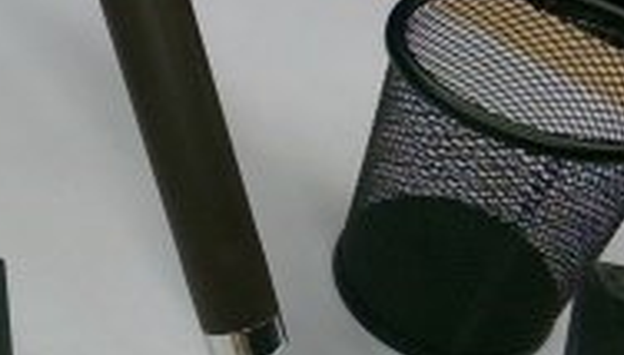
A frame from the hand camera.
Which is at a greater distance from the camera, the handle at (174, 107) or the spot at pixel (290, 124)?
the spot at pixel (290, 124)

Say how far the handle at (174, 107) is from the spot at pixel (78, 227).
approx. 13.7 cm

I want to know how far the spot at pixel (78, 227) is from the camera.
approx. 26.6 cm

